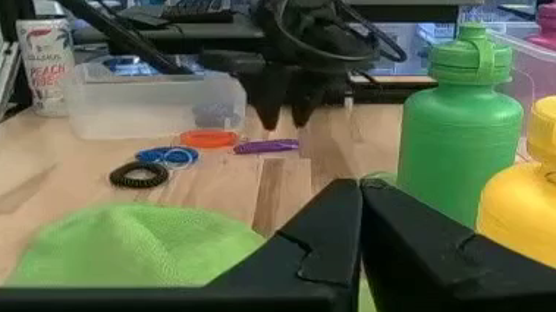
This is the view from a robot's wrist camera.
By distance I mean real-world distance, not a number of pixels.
- What's the straight distance from point <319, 224> over to point <552, 138>?
- roughly 133 millimeters
- At what distance from the camera does point <319, 224> appear?
- roughly 79 millimeters
- Does point <68, 292> or point <173, 224> sit farther from the camera?
- point <173, 224>
- Quick one: depth of point <8, 38>?
- roughly 667 millimeters
- Tell me how far into the scene point <144, 254> sits, measured from the camera.
- roughly 290 millimeters
- What is the distance between the camera and point <552, 138>?
- roughly 172 millimeters
- In this image, is point <383, 245> over 100 millimeters away from the camera?
- no
- What is the distance between point <144, 254> and point <383, 245>, measured point to point?
- roughly 232 millimeters
